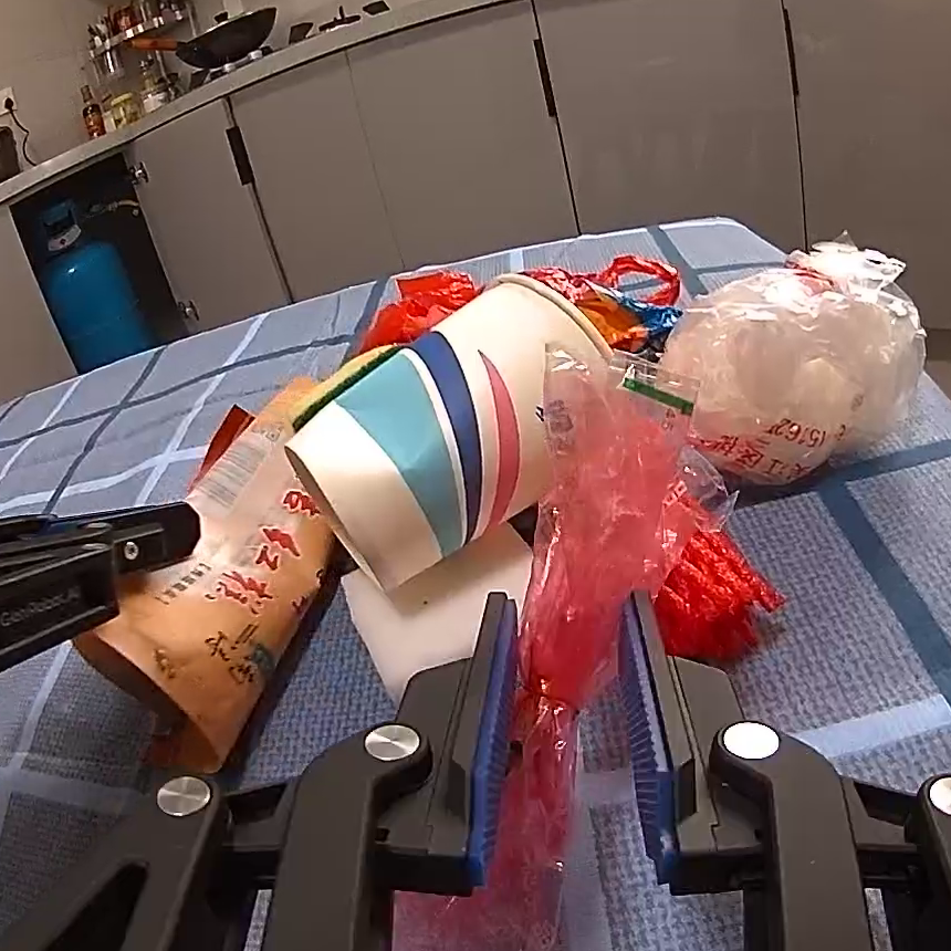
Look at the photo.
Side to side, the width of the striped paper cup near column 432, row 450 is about 55 millimetres.
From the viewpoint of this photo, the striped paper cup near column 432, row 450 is 171 millimetres away.
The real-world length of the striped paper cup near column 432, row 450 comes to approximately 88 millimetres.
